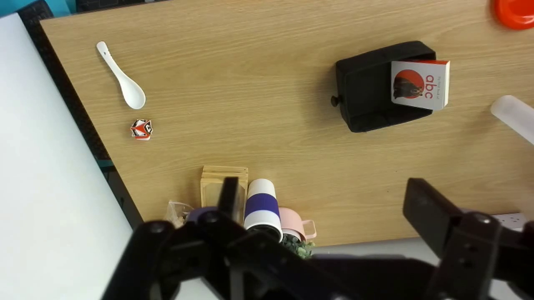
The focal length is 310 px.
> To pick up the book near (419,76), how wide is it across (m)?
0.107 m
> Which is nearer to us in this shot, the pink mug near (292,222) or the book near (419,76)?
the book
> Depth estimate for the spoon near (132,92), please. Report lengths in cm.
64.3 cm
